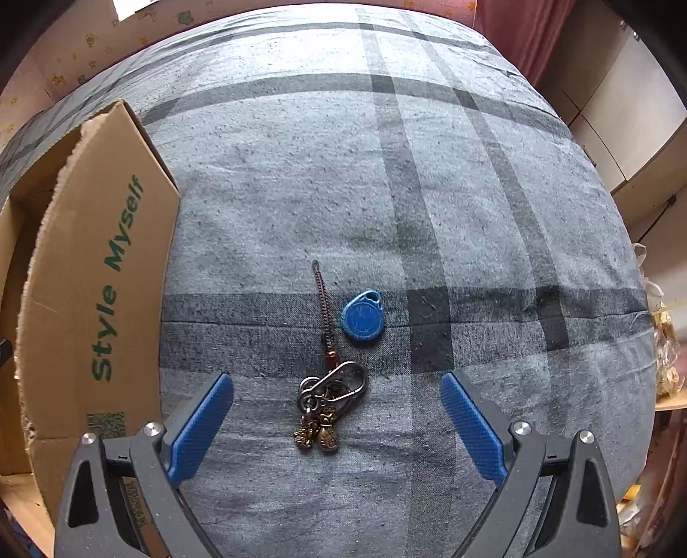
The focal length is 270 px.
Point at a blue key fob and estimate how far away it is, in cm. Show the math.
Pixel: (363, 314)
Edge pixels: (358, 295), (366, 340)
Apparent size = √((366 - 358)² + (340 - 295)²) = 46 px
Real size ≈ 2.9 cm
Distance from the camera = focal length · real size / apparent size = 270 · 2.9 / 46 = 17.0 cm
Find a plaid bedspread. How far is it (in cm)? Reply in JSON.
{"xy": [378, 144], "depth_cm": 20.7}
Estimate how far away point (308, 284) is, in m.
0.169
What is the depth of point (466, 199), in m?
0.190
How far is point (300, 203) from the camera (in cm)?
18.6
